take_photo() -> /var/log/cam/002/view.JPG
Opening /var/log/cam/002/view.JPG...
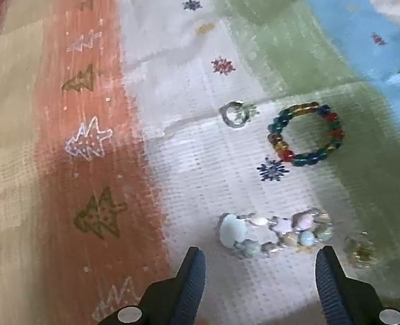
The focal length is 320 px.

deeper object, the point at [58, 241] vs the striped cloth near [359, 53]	striped cloth near [359, 53]
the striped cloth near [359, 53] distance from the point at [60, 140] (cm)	31.1
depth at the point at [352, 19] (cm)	33.5
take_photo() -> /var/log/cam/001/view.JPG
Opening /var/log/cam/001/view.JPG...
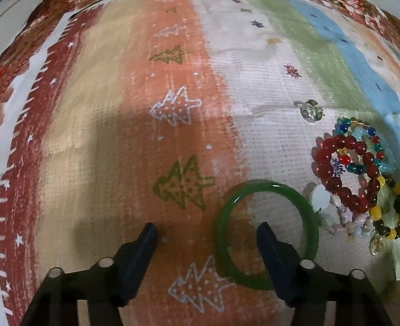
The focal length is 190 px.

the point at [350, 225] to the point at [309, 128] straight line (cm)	9.3
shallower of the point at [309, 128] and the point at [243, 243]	point at [243, 243]
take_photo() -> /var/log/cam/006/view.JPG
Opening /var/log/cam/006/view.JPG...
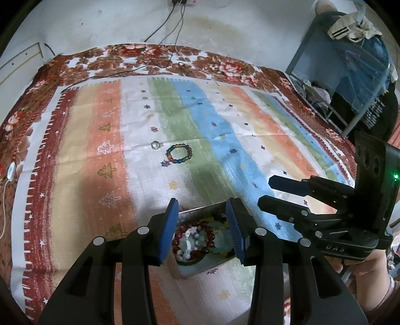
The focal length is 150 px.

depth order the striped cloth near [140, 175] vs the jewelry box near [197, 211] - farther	striped cloth
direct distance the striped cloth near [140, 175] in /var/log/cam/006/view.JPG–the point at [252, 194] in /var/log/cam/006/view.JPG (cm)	25.5
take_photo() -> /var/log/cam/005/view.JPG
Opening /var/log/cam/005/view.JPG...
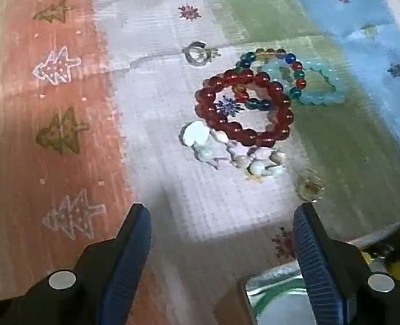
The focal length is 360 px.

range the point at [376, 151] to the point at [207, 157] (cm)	14.5
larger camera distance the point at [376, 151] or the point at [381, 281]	point at [376, 151]
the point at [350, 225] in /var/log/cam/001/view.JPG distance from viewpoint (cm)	11.1
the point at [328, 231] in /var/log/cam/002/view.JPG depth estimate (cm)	20.9
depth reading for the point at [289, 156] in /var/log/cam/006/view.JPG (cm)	51.3
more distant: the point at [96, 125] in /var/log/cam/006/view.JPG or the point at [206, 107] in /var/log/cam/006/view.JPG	point at [206, 107] in /var/log/cam/006/view.JPG
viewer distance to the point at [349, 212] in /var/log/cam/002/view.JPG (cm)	21.8
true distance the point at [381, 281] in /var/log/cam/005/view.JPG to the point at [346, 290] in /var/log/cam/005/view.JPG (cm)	0.9
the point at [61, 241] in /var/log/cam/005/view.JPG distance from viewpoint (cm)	21.8
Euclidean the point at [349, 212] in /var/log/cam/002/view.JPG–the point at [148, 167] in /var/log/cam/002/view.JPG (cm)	15.5
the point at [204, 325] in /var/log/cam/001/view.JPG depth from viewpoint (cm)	8.7
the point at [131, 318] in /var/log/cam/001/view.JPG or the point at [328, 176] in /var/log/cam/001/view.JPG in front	point at [131, 318] in /var/log/cam/001/view.JPG
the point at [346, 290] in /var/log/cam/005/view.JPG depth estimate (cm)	7.6
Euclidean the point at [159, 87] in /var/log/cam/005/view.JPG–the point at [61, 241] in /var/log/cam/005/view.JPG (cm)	14.4
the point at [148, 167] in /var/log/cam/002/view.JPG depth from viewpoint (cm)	24.3
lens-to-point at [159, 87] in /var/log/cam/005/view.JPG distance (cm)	28.9
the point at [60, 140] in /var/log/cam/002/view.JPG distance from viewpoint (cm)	25.9
